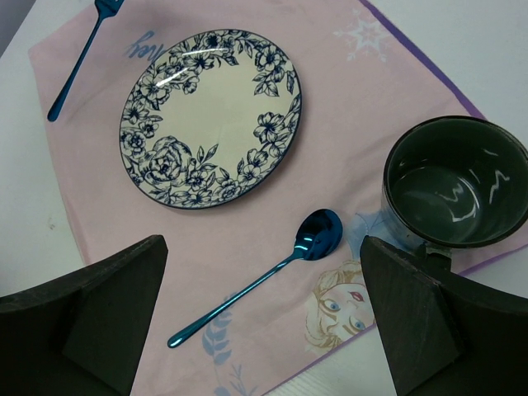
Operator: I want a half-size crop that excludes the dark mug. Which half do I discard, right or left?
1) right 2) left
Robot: 1
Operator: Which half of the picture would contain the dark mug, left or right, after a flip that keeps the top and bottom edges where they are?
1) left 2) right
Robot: 1
